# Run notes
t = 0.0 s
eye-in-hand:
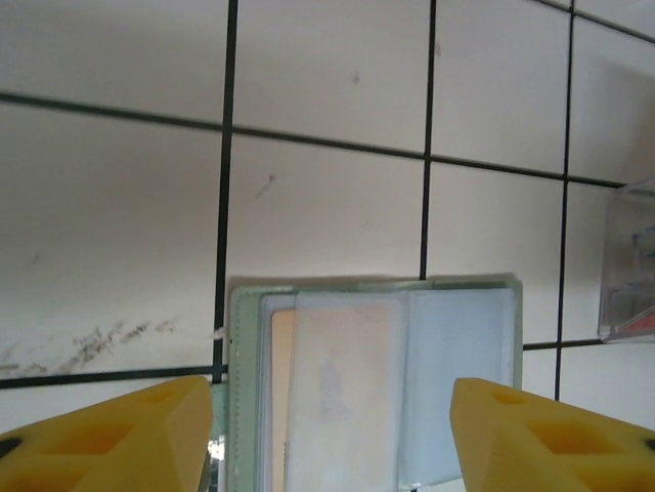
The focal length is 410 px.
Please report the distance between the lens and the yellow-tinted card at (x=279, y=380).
About 6.9 in.
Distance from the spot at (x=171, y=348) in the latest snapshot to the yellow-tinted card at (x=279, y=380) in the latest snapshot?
They're about 1.8 in apart.
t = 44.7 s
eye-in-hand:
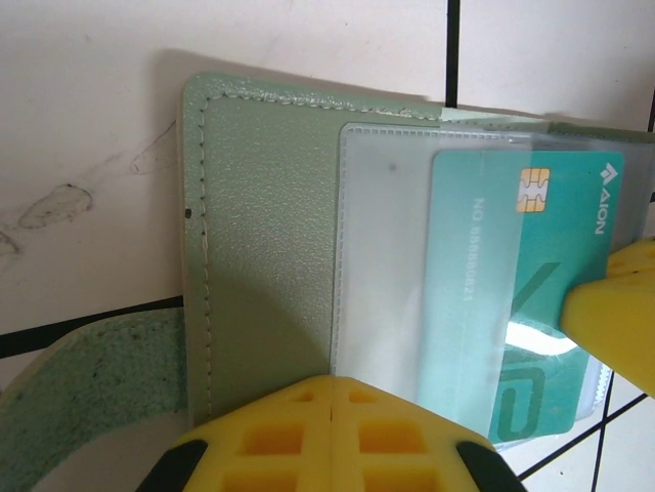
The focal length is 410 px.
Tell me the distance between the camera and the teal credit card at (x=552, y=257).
4.3 in, roughly.
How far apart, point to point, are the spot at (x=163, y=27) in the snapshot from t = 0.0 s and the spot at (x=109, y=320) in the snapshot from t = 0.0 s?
Close to 4.6 in.
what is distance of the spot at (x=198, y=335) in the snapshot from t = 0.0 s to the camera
Estimated at 6.5 in.
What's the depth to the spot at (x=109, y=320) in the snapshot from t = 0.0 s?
Its depth is about 6.0 in.
